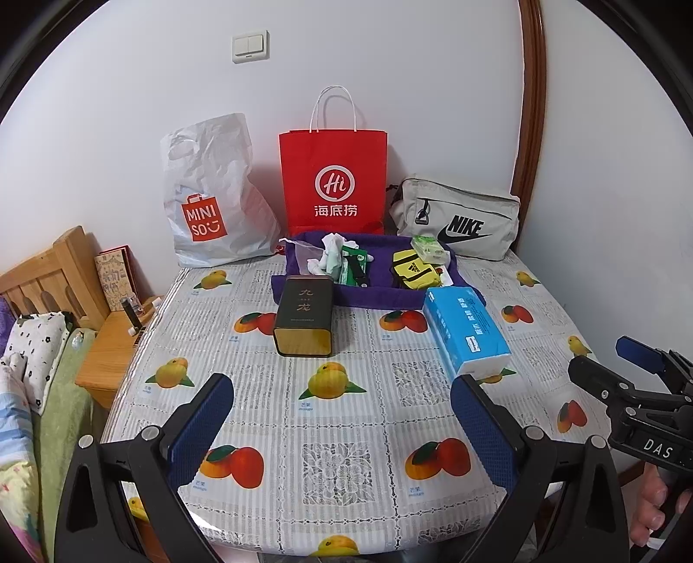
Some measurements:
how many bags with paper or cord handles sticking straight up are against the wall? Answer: just one
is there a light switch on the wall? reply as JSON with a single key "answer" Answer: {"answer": "yes"}
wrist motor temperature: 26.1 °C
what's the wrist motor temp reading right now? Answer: 26.1 °C
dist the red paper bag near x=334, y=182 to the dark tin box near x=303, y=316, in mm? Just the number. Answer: 327
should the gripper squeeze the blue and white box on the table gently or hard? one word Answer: gently
